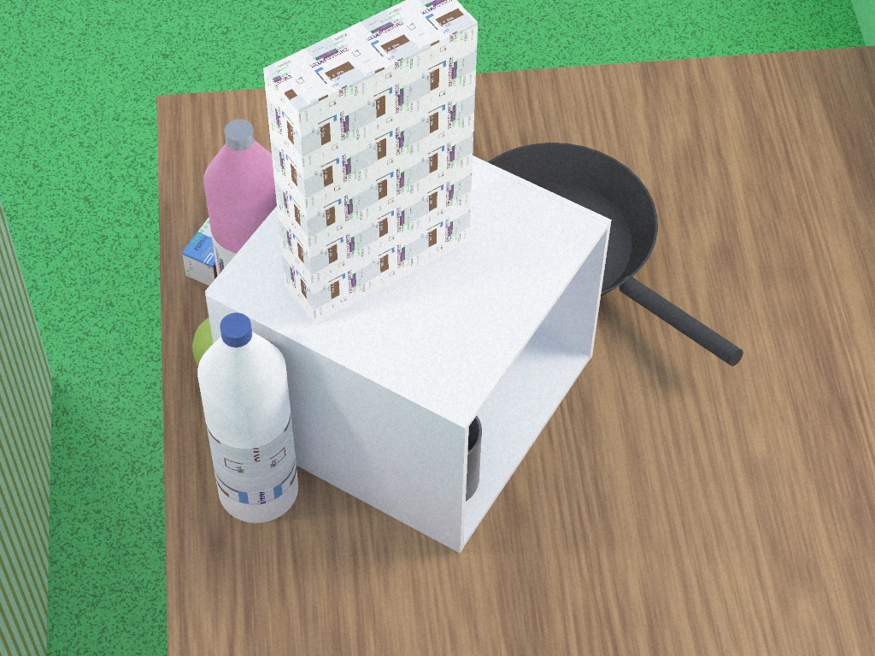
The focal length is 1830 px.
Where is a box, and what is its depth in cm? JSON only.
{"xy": [373, 151], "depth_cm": 168.1}
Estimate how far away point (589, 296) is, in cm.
202.4
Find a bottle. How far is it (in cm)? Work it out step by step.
Pixel: (249, 422)
Endpoints: (206, 425), (290, 410)
Size in the image = √((290 - 206)² + (425 - 410)²) = 85 px
True size ≈ 8.6 cm
Distance = focal length · true size / size in the image = 1830 · 8.6 / 85 = 185.2 cm
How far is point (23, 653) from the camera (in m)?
2.400
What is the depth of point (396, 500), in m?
1.961
